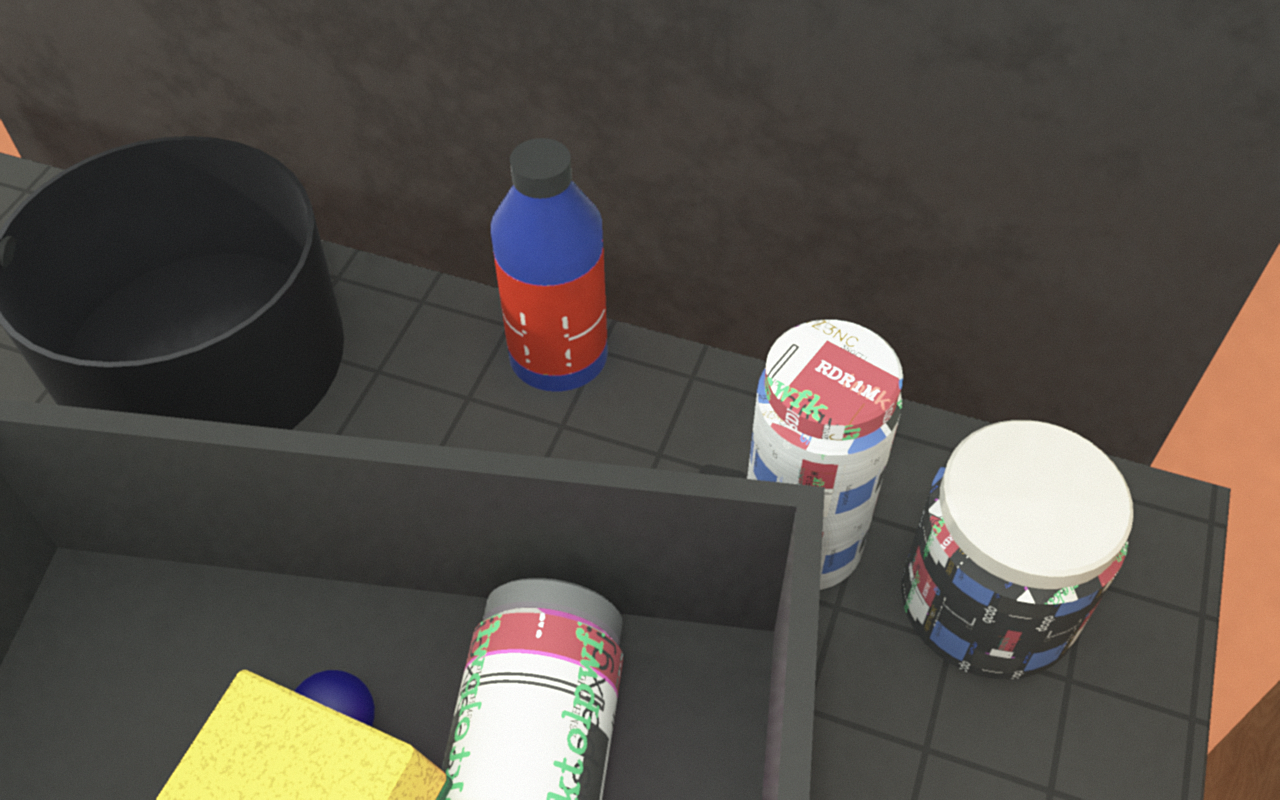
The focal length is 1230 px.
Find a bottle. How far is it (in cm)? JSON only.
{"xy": [550, 271], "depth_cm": 62.9}
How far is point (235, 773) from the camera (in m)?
0.49
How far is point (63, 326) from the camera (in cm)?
71.8
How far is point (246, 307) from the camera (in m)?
0.74
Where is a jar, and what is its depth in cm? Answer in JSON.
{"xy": [1015, 548], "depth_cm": 52.6}
